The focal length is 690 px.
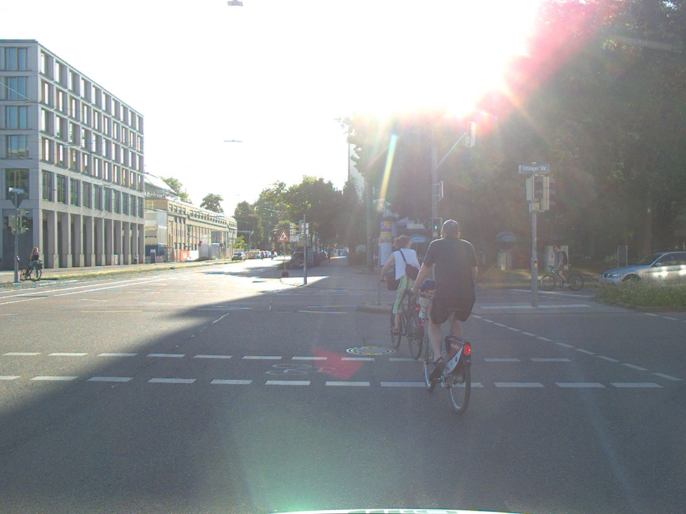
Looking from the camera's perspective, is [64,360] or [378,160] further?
[378,160]

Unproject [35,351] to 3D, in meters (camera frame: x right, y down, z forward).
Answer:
(-4.61, 1.35, 10.56)

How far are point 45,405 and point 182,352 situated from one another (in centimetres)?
358

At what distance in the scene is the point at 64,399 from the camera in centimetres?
714

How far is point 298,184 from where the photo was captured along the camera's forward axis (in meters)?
71.8

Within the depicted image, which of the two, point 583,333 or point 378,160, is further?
point 378,160

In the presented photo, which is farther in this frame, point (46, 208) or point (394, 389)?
point (46, 208)

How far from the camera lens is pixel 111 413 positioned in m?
6.62

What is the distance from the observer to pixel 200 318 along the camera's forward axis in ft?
49.7

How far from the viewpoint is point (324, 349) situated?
10.8 metres

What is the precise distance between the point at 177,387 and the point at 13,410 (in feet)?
5.69

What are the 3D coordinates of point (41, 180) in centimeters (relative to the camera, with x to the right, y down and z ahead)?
(-3171, -763, 7401)

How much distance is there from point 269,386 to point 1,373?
3366 millimetres

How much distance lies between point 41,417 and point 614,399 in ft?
18.7

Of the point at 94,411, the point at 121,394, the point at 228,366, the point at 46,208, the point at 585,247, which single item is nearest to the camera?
the point at 94,411

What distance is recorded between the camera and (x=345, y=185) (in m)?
78.7

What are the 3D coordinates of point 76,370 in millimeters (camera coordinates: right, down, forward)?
(-3328, 1348, 8782)

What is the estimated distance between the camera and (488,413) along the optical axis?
6.52 metres

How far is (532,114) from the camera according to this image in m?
35.0

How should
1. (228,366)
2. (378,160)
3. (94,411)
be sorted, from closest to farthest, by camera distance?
(94,411) → (228,366) → (378,160)

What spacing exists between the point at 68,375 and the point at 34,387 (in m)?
0.80

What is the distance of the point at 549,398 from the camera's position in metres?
7.31

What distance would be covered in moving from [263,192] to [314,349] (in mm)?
61126
